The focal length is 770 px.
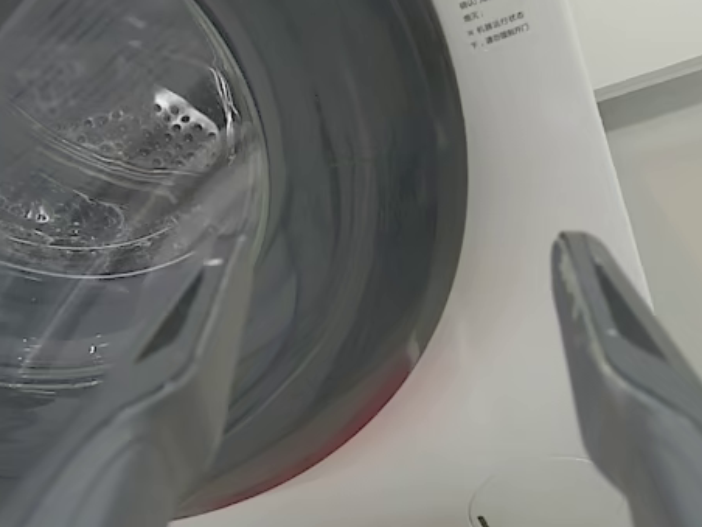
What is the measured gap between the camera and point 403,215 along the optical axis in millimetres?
392

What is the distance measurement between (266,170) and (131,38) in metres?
0.093

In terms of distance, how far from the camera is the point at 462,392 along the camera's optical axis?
1.601 feet

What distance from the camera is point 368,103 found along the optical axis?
36.5 cm

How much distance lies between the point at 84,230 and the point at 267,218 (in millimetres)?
127

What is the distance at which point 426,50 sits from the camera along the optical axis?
0.346 m

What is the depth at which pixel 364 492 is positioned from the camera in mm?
536

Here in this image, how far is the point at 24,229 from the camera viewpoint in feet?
1.564

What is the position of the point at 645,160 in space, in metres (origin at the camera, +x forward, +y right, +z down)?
(1.013, 0.405, -0.141)

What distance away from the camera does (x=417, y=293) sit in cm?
41.2

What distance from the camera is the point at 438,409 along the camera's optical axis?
0.495 meters

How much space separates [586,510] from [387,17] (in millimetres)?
394

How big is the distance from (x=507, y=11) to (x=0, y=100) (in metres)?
0.276

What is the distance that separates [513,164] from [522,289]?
8.3 centimetres

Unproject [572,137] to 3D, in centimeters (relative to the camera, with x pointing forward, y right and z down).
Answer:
(39.4, 11.8, -6.7)

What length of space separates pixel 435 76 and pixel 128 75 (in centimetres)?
16.6

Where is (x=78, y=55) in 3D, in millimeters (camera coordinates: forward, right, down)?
(408, -140, -108)

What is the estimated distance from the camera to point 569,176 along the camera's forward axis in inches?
15.98
